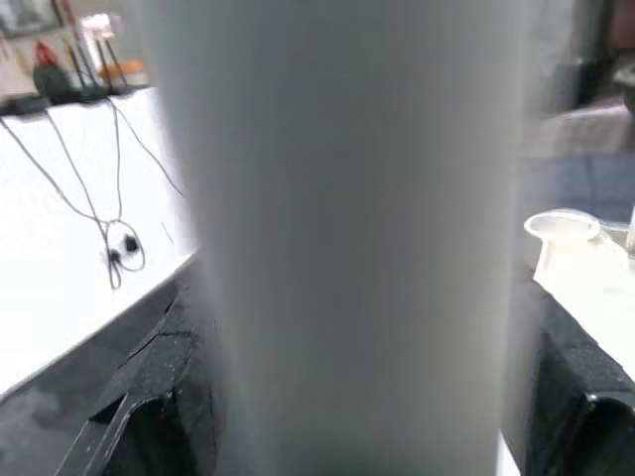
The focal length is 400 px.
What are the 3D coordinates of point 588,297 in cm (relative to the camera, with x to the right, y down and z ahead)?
(17.6, 3.9, 24.8)

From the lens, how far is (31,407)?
0.936ft

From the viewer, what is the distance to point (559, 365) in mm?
64

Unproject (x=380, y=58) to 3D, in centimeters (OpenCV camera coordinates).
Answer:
(0.9, -2.3, 5.1)

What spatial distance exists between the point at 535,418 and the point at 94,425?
0.073 m

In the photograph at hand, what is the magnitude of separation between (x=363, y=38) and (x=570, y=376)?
5.9 cm

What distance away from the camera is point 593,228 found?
25.8 cm

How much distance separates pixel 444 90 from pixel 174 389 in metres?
0.060

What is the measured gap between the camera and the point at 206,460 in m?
0.070

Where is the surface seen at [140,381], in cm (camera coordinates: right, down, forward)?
(-2.7, 2.3, 6.3)

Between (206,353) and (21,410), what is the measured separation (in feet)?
0.995

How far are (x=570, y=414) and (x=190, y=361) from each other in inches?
2.41

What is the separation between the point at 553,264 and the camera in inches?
10.61

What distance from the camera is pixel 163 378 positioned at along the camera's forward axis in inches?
2.48

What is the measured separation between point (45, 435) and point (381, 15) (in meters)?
0.318

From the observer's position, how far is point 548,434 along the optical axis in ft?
0.217

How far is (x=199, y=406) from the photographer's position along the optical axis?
0.067m

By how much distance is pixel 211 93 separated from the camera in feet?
0.174
